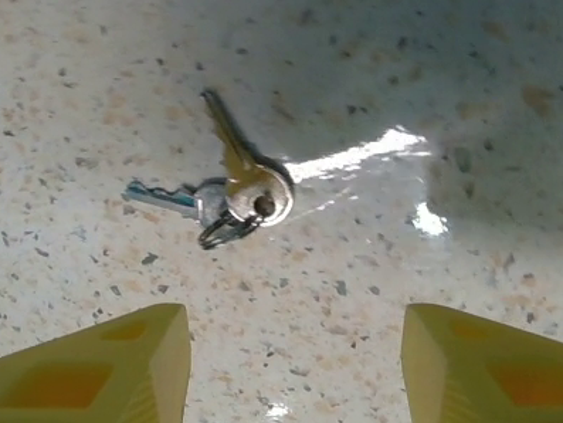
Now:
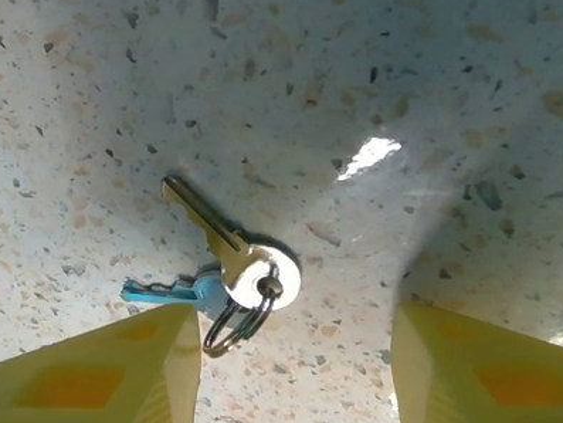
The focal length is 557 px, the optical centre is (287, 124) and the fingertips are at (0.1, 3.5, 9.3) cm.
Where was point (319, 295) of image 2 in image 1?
[301, 222]
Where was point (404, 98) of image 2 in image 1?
[420, 67]
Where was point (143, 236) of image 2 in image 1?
[163, 142]
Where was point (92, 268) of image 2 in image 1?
[105, 164]
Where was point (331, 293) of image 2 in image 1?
[311, 222]
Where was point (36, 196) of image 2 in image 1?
[76, 88]
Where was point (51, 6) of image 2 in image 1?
out of view
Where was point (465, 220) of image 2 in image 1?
[439, 177]
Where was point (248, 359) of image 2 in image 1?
[219, 273]
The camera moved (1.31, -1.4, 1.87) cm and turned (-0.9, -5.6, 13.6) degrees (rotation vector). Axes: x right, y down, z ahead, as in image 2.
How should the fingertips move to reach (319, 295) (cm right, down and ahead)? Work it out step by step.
Match in image 1: (301, 222)
Lens distortion: small
With the camera's turn undone = (301, 222) rotated by (0.9, 5.6, -13.6) degrees = (377, 201)
Shift in y = 201 - 295 = -94 px
Pixels from centre = 201 - 124 = 77 px
Depth = (focal length * move down - pixels from centre * move ahead) / shift = (557 * (-1.4) - 77 * 1.87) / (-94) = (-779.8 - 143.99) / (-94) = -923.79 / (-94) = 9.8 cm
Right of the camera = (x - centre x) * depth / focal length = (319 - 287) * 9.8 / 557 = 0.6 cm
Down from the camera = (y - centre y) * depth / focal length = (295 - 124) * 9.8 / 557 = 3.0 cm
Offset = (right, down, depth) - fingertips = (0.6, 3.0, 9.8) - (0.1, 3.5, 9.3) = (0.5, -0.5, 0.5) cm
Is that point where the fingertips would close? maybe
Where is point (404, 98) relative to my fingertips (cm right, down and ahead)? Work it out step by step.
Match in image 1: (420, 67)
Lens distortion: small
With the camera's turn undone = (420, 67) rotated by (0.9, 5.6, -13.6) degrees = (460, 19)
Shift in y = 19 - 98 = -79 px
Pixels from centre = 19 - 124 = -105 px
Depth = (focal length * move down - pixels from centre * move ahead) / shift = (557 * (-1.4) - (-105) * 1.87) / (-79) = (-779.8 - (-196.35)) / (-79) = -583.45 / (-79) = 7.4 cm
Right of the camera = (x - centre x) * depth / focal length = (404 - 287) * 7.4 / 557 = 1.6 cm
Down from the camera = (y - centre y) * depth / focal length = (98 - 124) * 7.4 / 557 = -0.3 cm
Offset = (right, down, depth) - fingertips = (1.6, -0.3, 7.4) - (0.1, 3.5, 9.3) = (1.5, -3.8, -1.9) cm
Is that point where the fingertips would close? no
